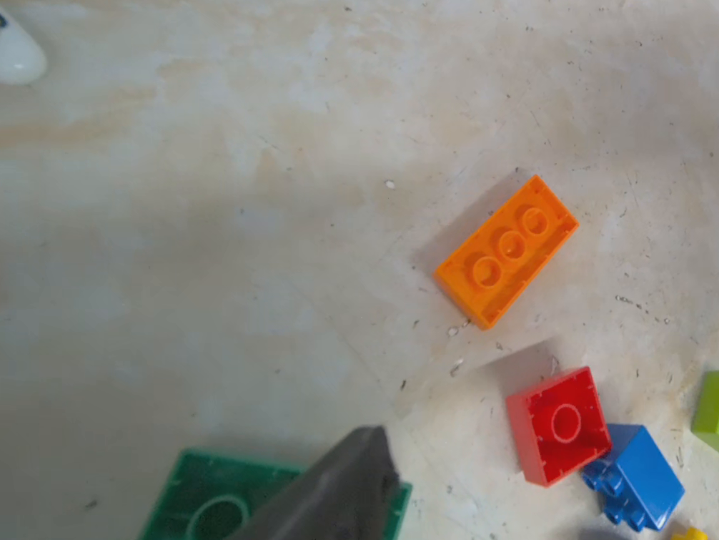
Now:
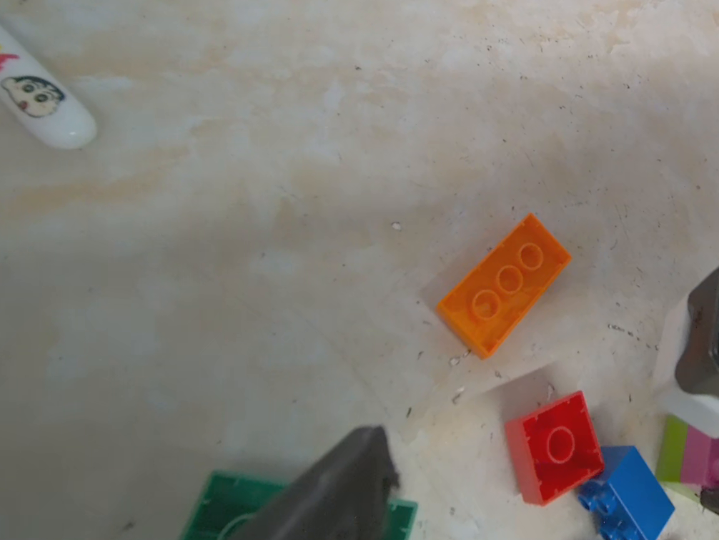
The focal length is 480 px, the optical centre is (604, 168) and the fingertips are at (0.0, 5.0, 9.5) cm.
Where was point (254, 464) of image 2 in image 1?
[231, 439]
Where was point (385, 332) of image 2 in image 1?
[377, 298]
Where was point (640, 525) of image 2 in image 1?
[648, 506]
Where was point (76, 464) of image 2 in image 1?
[30, 439]
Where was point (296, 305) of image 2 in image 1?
[280, 266]
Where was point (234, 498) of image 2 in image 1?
[209, 478]
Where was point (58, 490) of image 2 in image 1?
[11, 467]
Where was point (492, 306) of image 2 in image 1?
[494, 274]
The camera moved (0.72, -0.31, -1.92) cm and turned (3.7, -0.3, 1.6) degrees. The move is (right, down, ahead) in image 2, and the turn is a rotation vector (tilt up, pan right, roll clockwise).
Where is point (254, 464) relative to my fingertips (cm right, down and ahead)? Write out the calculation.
In image 1: (231, 439)
Lens distortion: small, but non-square pixels can throw off triangulation
Depth by eye ≈ 16.6 cm
Right of the camera ≈ -12.2 cm
Down from the camera ≈ 9.6 cm
Offset = (right, down, depth) - fingertips = (-12.2, 9.6, 16.6) - (0.0, 5.0, 9.5) = (-12.2, 4.6, 7.1) cm
Would the fingertips close on that exact spot? no
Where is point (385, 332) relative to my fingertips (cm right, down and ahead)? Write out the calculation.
In image 1: (377, 298)
Lens distortion: small
With the camera's turn undone = (377, 298) rotated by (-3.7, 0.3, -1.6) degrees = (380, 338)
Shift in y = 338 - 332 = 6 px, too small to triangulate
Depth by eye ≈ 20.3 cm
Right of the camera ≈ -9.3 cm
Down from the camera ≈ 6.5 cm
Offset = (right, down, depth) - fingertips = (-9.3, 6.5, 20.3) - (0.0, 5.0, 9.5) = (-9.3, 1.5, 10.8) cm
Would the fingertips close on that exact spot? no
